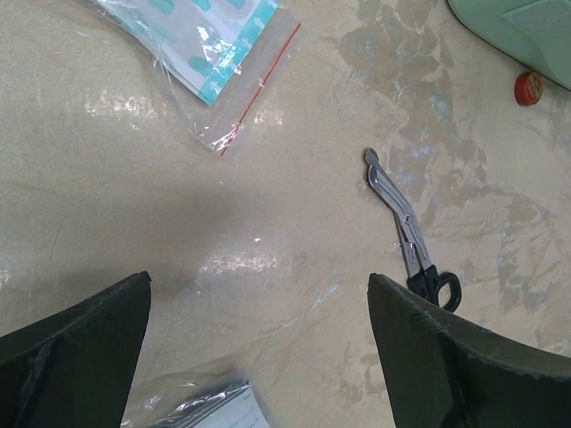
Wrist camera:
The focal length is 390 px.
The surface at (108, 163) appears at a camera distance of one hundred seventy-three millimetres.
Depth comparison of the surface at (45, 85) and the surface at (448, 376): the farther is the surface at (45, 85).
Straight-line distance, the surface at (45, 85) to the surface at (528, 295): three hundred ninety-four millimetres.
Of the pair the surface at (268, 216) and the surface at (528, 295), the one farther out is the surface at (528, 295).
